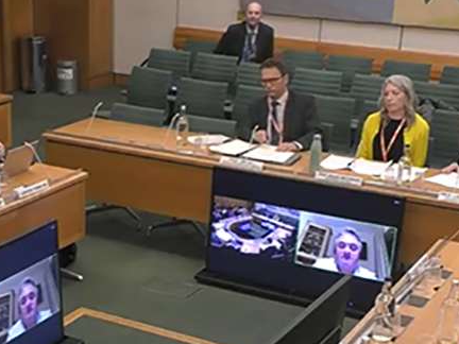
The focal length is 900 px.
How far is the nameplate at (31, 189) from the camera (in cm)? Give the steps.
Edges: (15, 194), (49, 184)
Real size ≈ 22.8 cm
Size in the image = √((49 - 15)² + (194 - 184)²) = 35 px
Distance from the camera = focal length · real size / size in the image = 900 · 22.8 / 35 = 586.3 cm
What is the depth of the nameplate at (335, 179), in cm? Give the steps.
Edges: (314, 174), (363, 182)
Real size ≈ 32.1 cm
Size in the image = √((363 - 314)² + (182 - 174)²) = 50 px
Distance from the camera = focal length · real size / size in the image = 900 · 32.1 / 50 = 577.8 cm
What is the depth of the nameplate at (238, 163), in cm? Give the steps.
Edges: (219, 160), (263, 168)
Real size ≈ 31.1 cm
Size in the image = √((263 - 219)² + (168 - 160)²) = 45 px
Distance from the camera = focal length · real size / size in the image = 900 · 31.1 / 45 = 622.0 cm
